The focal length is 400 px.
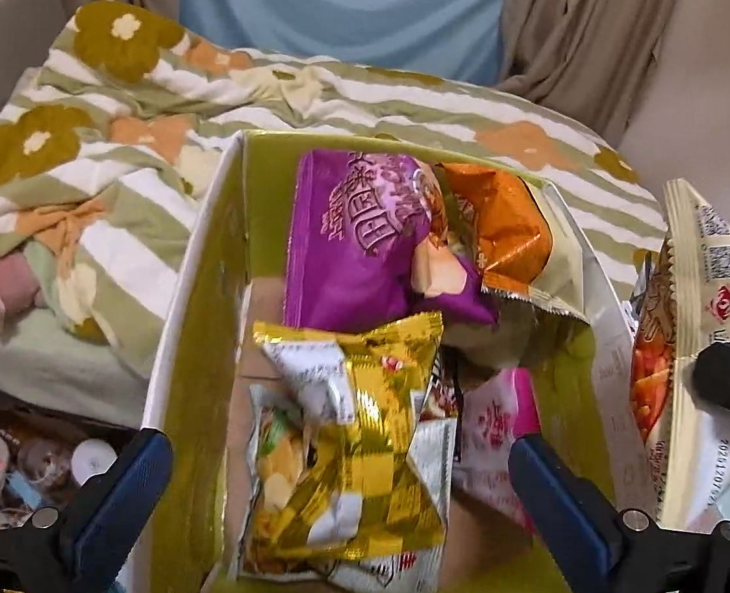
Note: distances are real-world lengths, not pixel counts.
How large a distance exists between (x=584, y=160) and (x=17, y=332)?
136.9 cm

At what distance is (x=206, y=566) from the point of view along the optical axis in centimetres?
16.7

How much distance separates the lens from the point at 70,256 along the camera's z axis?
490 mm

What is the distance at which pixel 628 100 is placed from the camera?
113.0cm

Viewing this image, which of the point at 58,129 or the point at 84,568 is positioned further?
the point at 58,129

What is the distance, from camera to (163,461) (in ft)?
0.30

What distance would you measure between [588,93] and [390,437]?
5.135 feet

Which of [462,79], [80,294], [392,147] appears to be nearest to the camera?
[392,147]

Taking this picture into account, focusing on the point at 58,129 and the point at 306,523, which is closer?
the point at 306,523

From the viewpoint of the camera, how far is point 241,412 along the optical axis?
253 mm

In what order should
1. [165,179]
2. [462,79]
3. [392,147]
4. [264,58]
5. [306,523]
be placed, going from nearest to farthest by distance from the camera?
[306,523] < [392,147] < [165,179] < [264,58] < [462,79]

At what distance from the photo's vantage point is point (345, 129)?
0.84m

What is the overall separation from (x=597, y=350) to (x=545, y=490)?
187 mm

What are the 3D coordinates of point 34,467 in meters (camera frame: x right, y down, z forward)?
(-0.810, 0.409, 0.659)

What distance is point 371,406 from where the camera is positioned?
0.486ft

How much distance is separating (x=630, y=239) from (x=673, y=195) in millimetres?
877

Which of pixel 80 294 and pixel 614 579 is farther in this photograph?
pixel 80 294

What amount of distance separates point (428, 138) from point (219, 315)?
2.593 feet

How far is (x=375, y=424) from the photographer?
14.6cm

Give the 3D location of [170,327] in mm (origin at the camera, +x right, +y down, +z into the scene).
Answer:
(-81, 12, 152)

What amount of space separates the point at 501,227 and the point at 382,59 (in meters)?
1.40

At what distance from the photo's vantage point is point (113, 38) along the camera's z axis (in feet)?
2.22

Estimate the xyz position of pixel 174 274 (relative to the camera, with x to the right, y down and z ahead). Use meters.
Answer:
(-0.257, -0.033, 0.498)
